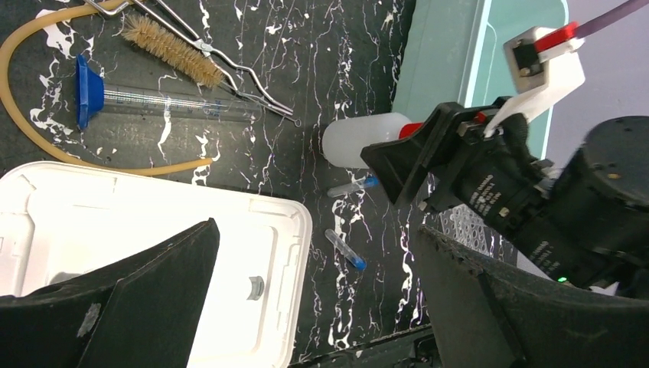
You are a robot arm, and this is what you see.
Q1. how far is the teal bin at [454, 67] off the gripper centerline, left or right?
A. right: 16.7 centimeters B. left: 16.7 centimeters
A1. A

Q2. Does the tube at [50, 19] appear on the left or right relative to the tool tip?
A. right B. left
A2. B

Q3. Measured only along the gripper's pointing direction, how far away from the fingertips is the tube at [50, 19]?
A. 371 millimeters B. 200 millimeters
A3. B

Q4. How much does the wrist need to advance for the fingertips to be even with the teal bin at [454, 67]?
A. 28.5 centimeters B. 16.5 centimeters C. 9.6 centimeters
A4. A

